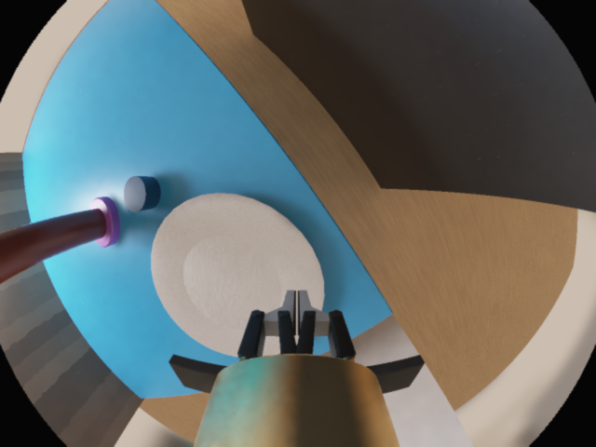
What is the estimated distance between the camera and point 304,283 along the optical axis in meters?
0.240

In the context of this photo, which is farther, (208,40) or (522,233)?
(522,233)

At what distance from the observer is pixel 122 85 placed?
0.200 metres

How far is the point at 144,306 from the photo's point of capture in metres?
0.272

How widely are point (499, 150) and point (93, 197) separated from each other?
2.523 feet

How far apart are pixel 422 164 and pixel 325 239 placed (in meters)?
0.482

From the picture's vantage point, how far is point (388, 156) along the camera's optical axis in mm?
689

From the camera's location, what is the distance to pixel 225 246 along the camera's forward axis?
0.794 feet

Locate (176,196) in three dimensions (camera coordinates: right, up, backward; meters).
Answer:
(-0.165, 0.037, -0.236)

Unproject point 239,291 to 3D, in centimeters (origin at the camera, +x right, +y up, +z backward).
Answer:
(-7.9, -9.2, -25.3)

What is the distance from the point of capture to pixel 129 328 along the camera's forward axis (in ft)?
0.941

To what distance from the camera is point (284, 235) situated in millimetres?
229

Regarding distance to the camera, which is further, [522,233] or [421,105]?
[522,233]

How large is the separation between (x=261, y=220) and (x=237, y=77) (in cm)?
110.9

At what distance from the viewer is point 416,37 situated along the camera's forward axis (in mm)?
207

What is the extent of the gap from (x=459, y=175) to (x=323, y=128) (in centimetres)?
73.5
